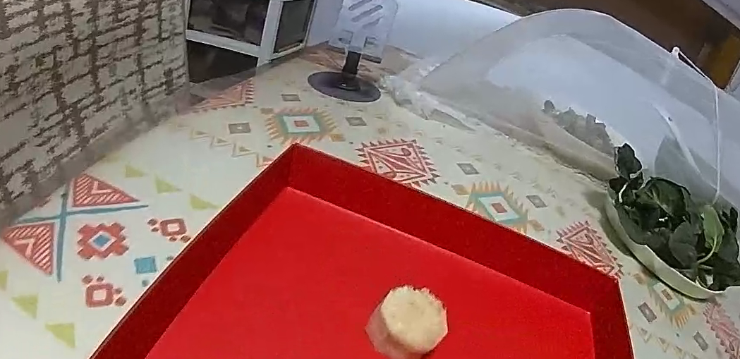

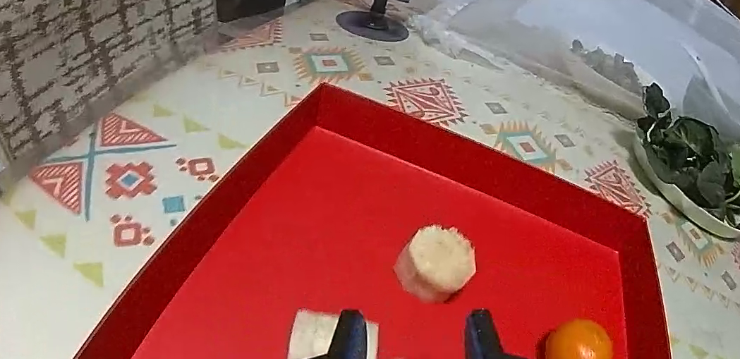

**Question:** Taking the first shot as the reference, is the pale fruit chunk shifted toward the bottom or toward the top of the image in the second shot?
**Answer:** toward the top

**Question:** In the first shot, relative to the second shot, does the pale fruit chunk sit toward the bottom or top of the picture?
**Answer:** bottom

